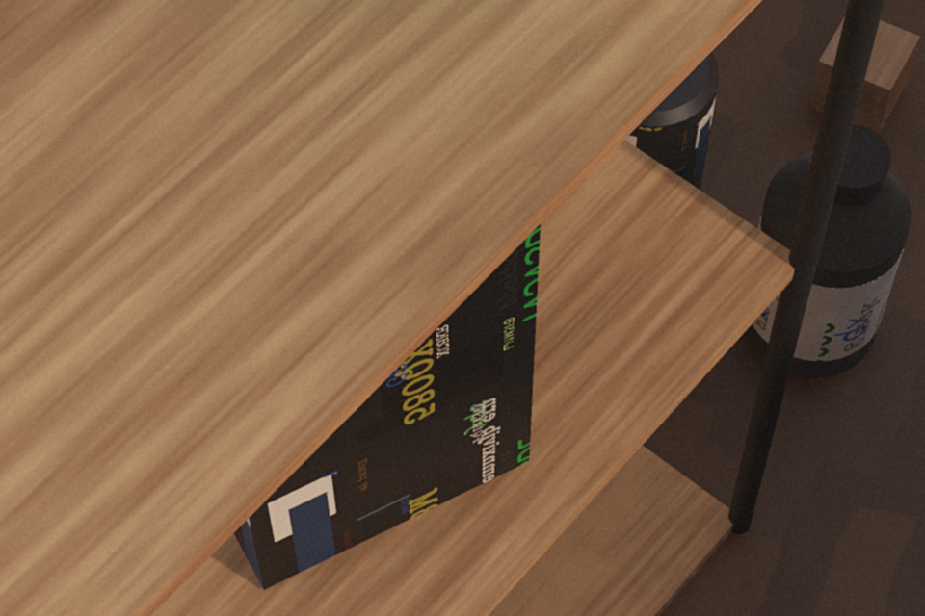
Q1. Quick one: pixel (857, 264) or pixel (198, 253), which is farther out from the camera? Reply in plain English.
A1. Looking at pixel (198, 253) and pixel (857, 264), the one further back is pixel (857, 264).

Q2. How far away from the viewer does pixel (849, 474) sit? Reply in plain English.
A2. The z-distance from the camera to pixel (849, 474) is 0.89 m.

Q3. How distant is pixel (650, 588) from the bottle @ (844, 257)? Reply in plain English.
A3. In the real scene, the bottle @ (844, 257) and pixel (650, 588) are separated by 0.15 m, point to point.

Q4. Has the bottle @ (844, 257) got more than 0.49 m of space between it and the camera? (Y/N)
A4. Y

